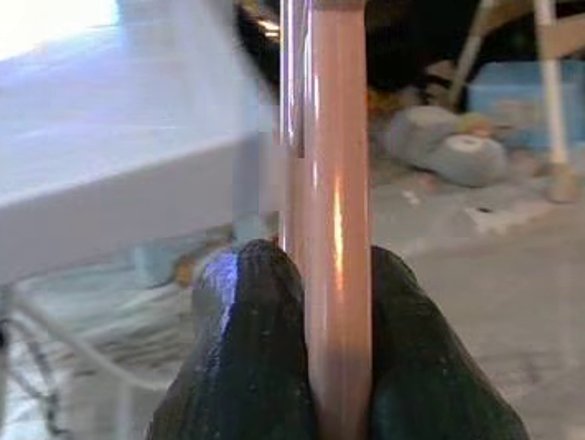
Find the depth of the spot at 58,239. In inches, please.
12.8 inches.
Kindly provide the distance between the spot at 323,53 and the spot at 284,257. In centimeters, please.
2.4 centimeters.
